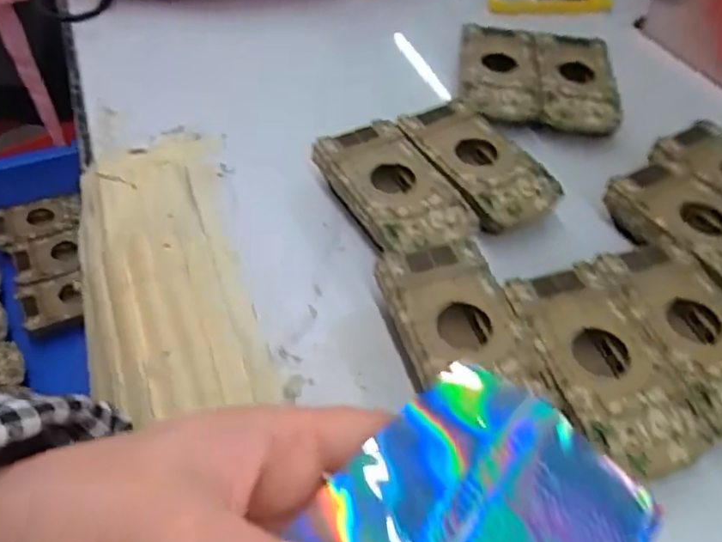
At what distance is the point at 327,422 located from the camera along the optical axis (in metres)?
0.185

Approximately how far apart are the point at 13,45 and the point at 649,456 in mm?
672

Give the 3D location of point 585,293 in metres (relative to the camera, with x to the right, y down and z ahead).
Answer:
(0.101, 0.010, 0.275)

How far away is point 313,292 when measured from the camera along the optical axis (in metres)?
0.299

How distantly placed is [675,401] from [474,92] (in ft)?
0.723

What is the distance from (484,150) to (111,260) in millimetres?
209

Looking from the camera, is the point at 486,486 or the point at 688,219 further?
the point at 688,219

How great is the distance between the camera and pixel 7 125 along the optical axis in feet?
2.670

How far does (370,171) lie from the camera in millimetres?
326

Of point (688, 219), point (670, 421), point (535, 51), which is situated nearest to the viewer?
point (670, 421)

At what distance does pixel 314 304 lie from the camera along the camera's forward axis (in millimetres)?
295

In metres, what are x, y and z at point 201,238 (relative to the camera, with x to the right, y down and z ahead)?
(-0.082, -0.017, 0.314)

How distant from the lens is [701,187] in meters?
0.327

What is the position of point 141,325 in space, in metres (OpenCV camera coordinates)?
(-0.100, 0.025, 0.278)

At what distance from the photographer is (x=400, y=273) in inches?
10.84

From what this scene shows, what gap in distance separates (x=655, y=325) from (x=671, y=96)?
0.803ft

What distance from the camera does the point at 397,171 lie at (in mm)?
327

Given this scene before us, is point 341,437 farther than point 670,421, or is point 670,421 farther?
point 670,421

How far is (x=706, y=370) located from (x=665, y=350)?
1.7 cm

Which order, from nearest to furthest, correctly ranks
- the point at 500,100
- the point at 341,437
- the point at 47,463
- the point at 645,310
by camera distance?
1. the point at 47,463
2. the point at 341,437
3. the point at 645,310
4. the point at 500,100

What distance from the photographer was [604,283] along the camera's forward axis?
0.916ft

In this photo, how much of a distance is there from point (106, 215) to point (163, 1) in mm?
248

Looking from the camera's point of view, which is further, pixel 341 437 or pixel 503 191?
pixel 503 191
